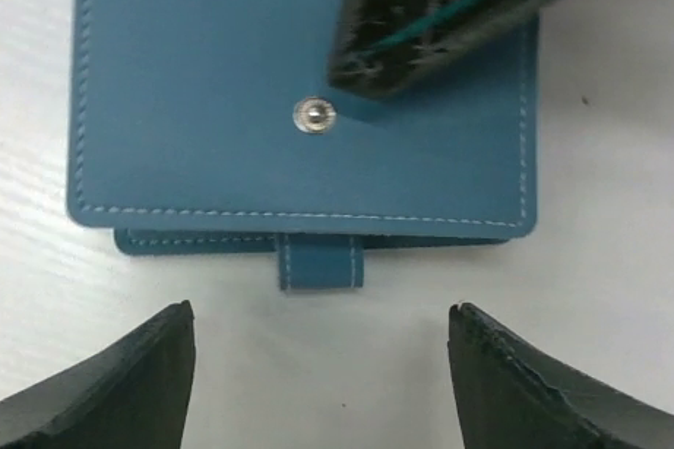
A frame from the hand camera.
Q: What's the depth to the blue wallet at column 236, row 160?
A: 14.1 centimetres.
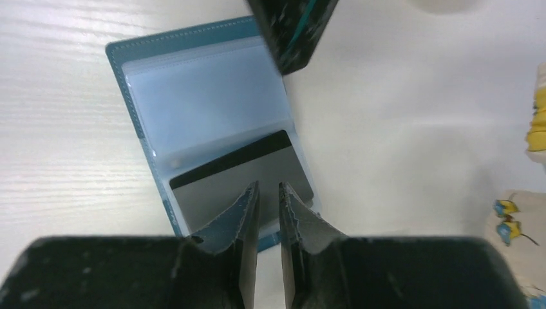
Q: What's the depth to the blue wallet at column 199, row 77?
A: 17.4 centimetres.
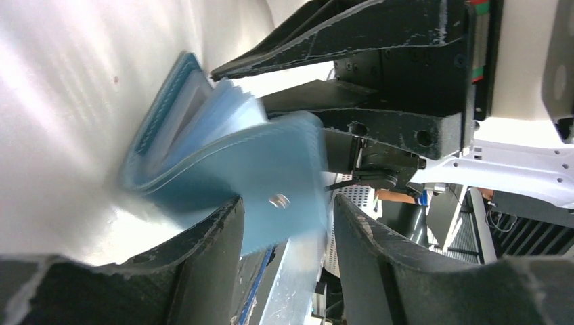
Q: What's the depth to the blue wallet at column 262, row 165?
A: 13.2 centimetres.
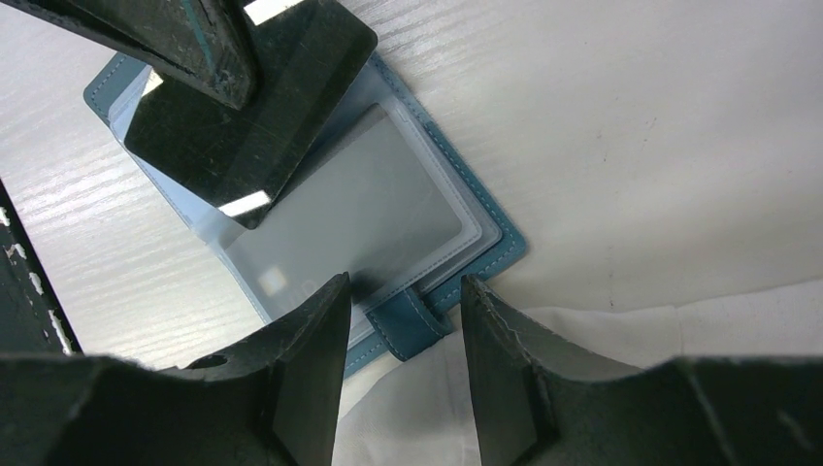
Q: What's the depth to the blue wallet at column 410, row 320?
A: 15.1 centimetres.
